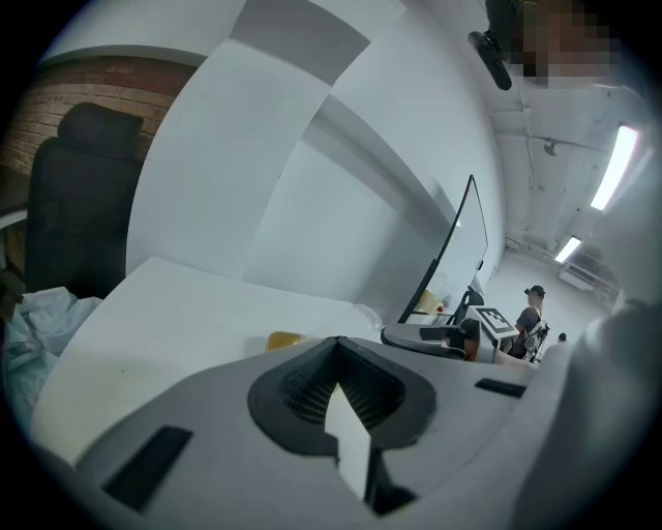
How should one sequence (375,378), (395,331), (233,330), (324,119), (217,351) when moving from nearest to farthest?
(375,378), (395,331), (217,351), (233,330), (324,119)

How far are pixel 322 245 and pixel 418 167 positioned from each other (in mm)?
638

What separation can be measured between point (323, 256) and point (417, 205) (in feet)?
2.470

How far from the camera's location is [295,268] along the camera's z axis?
749 millimetres

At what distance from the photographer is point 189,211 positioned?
33.0cm

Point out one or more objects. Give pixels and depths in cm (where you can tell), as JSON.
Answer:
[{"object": "container", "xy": [283, 340], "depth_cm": 28.8}, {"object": "black chair", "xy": [78, 197]}]

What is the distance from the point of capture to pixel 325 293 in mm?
890

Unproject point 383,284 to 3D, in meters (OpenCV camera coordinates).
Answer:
(0.370, 0.158, 1.097)

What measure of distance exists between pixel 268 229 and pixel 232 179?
0.932 ft

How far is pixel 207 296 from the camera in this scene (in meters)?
0.318

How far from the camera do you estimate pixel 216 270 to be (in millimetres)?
419

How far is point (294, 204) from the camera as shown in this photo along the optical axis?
2.085 ft

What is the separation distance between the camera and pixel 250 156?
35.5 cm

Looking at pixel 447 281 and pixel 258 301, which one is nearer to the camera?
pixel 258 301

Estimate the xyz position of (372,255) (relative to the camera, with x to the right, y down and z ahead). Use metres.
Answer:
(0.251, -0.045, 0.945)

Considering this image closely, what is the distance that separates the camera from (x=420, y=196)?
0.850 metres

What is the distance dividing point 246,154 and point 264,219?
28.7 cm

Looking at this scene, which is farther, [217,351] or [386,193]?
[386,193]
